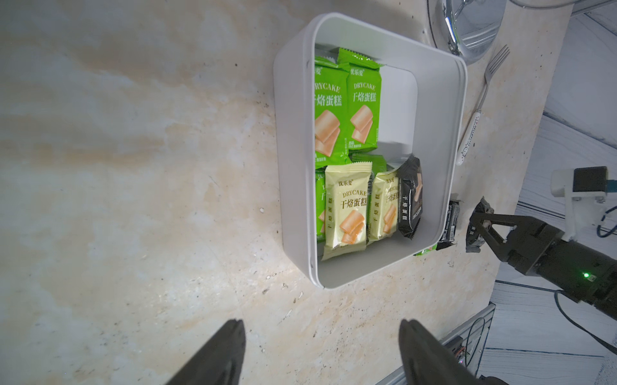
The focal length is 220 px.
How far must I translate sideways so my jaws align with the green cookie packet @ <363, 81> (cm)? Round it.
Right: 4 cm

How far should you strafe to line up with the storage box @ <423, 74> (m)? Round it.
Right: 0.12 m

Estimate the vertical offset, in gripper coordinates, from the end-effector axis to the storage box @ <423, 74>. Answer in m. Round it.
Up: 0.10 m

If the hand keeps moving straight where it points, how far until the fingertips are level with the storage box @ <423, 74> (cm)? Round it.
20 cm

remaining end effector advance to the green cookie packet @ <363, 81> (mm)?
148 mm

